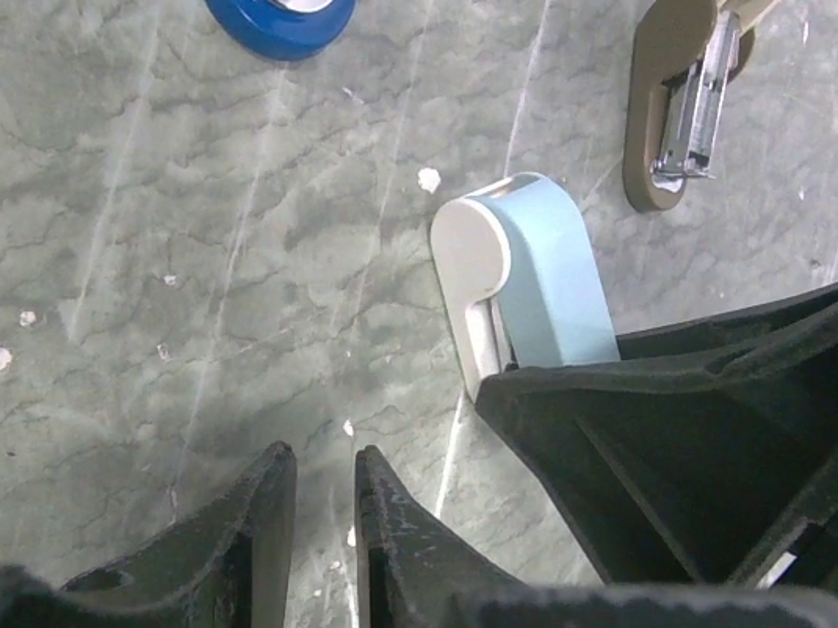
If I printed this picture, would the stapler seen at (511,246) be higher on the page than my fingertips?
yep

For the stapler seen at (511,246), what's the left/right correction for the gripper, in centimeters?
right by 4.4 cm

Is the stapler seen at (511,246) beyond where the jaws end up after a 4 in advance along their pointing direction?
nope

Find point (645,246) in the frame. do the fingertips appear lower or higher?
lower

